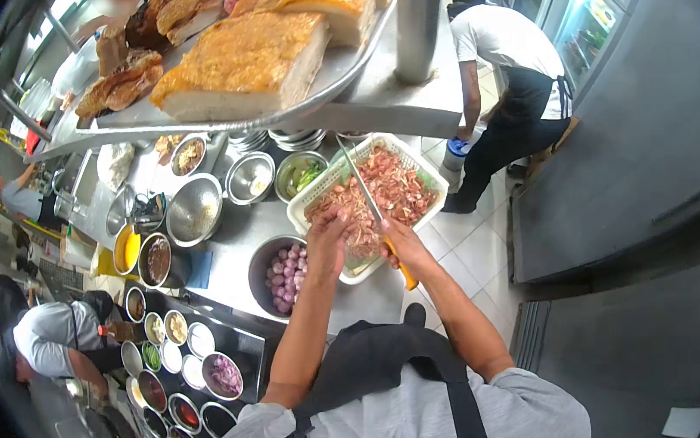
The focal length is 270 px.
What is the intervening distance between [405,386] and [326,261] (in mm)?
261

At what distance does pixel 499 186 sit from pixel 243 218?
151.4 centimetres

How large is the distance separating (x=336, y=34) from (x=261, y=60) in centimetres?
7.6

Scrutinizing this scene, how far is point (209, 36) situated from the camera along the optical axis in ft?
0.422

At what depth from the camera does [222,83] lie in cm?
11.2

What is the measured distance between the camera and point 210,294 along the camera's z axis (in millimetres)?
720

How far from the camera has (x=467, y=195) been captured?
1.338 meters

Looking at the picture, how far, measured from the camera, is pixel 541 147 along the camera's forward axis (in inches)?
29.95

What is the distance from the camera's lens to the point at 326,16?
0.456ft

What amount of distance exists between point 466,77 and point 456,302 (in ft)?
2.772

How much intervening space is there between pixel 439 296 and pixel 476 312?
0.079 metres

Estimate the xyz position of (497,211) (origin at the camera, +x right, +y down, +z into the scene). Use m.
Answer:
(0.927, -0.039, 1.487)

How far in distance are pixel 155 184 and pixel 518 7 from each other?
102.81 inches

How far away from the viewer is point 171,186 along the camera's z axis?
79.4 cm

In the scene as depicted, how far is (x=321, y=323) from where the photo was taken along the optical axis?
0.449m

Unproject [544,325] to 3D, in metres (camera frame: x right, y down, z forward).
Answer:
(0.888, 0.504, 0.905)

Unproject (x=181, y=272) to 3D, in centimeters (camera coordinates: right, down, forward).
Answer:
(-55.1, 17.7, 72.5)

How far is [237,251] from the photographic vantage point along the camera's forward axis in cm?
76.0
